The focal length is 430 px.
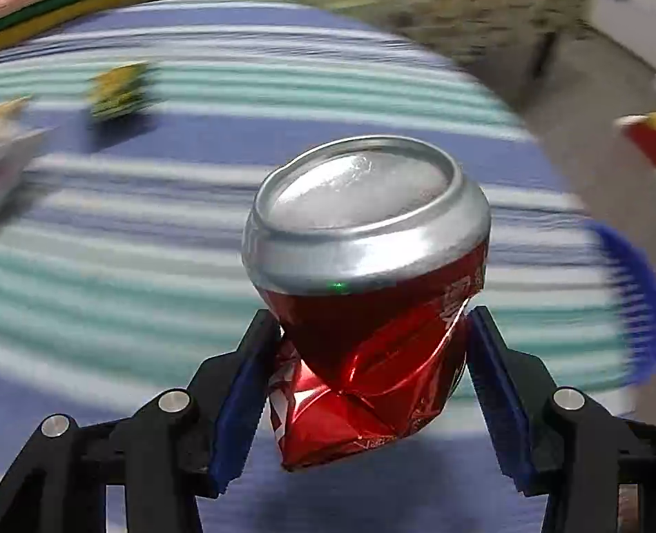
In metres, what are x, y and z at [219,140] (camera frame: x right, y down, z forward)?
(-0.073, -0.081, 0.265)

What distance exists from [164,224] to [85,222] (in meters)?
0.053

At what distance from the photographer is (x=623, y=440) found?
62 mm

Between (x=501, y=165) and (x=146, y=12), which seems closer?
(x=501, y=165)

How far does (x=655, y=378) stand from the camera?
2.109 ft

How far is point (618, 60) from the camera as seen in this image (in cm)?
142.2

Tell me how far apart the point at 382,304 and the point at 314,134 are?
0.214 m

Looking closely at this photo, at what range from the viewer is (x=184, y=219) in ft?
0.742

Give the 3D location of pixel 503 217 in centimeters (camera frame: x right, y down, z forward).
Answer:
(10.7, -2.9, 24.1)

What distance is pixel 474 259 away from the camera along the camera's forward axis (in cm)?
8.6

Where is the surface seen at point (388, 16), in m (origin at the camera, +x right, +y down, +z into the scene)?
(0.095, -0.421, 0.623)

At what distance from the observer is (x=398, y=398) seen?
3.56 inches

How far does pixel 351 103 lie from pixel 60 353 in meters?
0.253

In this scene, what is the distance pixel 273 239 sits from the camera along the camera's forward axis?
0.087m

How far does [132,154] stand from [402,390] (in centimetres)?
24.2

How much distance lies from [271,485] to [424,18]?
77.3 cm

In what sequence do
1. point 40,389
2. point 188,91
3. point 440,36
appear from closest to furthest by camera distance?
point 40,389 < point 188,91 < point 440,36

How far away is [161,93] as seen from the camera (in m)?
0.293

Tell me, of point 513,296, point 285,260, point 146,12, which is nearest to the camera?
point 285,260

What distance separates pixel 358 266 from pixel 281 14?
0.403 m

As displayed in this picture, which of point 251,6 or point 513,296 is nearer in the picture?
point 513,296

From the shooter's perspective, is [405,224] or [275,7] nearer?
[405,224]

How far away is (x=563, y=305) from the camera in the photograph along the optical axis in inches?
8.15
